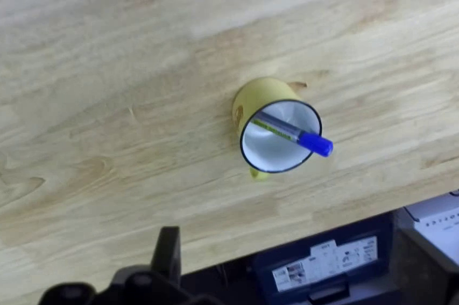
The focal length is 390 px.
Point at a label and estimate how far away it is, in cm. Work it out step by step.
Pixel: (333, 259)
Edge pixels: (274, 278), (376, 243)
Span in pixels = sqrt((376 - 274)^2 + (278 - 243)^2) = 108 px
Physical span ≈ 29.4 cm
Distance from the camera = focal length * physical span / span in pixels = 390 * 29.4 / 108 = 106.2 cm
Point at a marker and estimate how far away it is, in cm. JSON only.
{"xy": [306, 138], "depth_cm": 45.3}
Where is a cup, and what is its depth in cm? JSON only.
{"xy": [273, 154], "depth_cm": 49.0}
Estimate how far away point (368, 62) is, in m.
0.507
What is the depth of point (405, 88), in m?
0.540
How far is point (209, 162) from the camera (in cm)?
56.1
